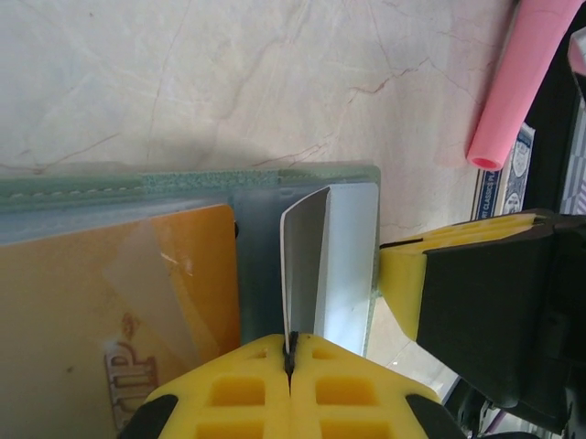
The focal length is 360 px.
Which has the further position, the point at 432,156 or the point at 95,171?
the point at 432,156

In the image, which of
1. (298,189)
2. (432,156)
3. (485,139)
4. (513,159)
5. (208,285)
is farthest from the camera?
(513,159)

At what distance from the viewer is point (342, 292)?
0.447ft

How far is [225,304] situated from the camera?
96 mm

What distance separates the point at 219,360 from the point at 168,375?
0.073 ft

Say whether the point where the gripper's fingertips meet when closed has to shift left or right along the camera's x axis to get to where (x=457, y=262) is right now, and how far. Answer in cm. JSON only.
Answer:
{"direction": "right", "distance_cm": 5.6}

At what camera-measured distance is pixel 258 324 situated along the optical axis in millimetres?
110

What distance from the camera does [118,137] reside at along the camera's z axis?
76 mm

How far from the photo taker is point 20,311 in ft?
0.22

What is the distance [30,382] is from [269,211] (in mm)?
69

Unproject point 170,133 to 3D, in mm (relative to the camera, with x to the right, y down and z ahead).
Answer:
(-28, -21, 85)

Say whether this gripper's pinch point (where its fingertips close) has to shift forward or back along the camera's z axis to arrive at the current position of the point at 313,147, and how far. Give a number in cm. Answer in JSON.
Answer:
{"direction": "forward", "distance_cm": 3.0}

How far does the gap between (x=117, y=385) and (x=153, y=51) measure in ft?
0.25

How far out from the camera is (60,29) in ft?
0.22

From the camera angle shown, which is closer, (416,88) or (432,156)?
(416,88)

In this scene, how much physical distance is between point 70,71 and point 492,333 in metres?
0.13

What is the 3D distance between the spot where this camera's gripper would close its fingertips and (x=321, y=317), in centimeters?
3.7

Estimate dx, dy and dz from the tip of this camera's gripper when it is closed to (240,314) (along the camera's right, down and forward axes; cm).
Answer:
(-1.5, -0.8, 1.2)

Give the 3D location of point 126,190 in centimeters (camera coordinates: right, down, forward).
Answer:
(-3.6, -0.7, 7.9)

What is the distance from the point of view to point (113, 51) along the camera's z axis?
0.07 m

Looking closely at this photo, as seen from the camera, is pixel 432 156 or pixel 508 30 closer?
pixel 432 156

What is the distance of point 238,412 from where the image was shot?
0.06m

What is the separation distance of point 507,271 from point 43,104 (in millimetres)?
126

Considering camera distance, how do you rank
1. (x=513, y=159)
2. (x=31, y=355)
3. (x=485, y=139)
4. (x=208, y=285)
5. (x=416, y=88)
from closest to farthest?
(x=31, y=355)
(x=208, y=285)
(x=416, y=88)
(x=485, y=139)
(x=513, y=159)

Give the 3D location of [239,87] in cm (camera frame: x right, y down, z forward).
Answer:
(-1.3, -3.6, 9.7)

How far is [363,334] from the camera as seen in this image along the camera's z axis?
0.15 metres
